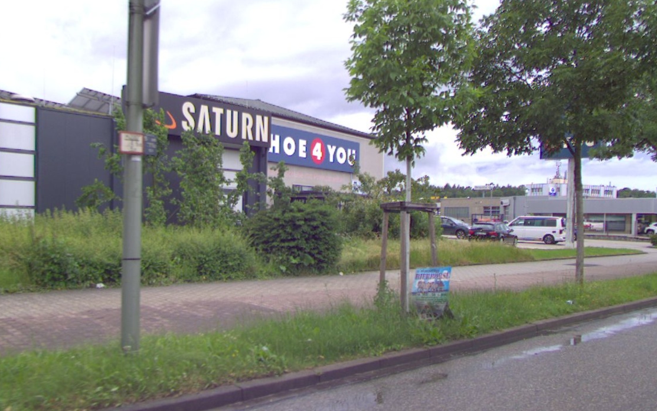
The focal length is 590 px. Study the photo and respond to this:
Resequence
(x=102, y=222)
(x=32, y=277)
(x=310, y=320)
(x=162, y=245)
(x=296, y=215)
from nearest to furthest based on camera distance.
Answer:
(x=310, y=320)
(x=32, y=277)
(x=162, y=245)
(x=102, y=222)
(x=296, y=215)

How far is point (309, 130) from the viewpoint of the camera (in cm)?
5739

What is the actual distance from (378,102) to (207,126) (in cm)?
1786

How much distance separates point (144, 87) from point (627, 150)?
16.1m

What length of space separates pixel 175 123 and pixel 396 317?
18777 millimetres

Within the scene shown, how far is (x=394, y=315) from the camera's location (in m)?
7.64

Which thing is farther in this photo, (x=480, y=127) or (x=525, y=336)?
(x=480, y=127)

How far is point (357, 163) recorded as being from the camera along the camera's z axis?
2796 cm

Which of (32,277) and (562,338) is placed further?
(32,277)

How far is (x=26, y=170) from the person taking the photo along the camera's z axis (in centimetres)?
2026

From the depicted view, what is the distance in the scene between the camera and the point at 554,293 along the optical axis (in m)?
12.4

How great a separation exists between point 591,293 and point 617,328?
2554mm

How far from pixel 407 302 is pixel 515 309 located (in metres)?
2.45

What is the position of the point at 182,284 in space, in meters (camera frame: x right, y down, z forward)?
(-2.96, 1.55, 11.57)

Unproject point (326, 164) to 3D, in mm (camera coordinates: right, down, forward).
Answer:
(-367, -3979, 59765)

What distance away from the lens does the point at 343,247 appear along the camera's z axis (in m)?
16.6

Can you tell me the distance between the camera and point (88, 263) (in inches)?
432

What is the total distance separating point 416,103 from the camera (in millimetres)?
8757

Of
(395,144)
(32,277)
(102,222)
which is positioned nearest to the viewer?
(395,144)

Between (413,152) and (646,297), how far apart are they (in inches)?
312

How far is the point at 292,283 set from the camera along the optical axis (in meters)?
12.9

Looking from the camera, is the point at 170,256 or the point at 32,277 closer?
the point at 32,277

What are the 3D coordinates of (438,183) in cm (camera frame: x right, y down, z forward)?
(471, -90, 2634)
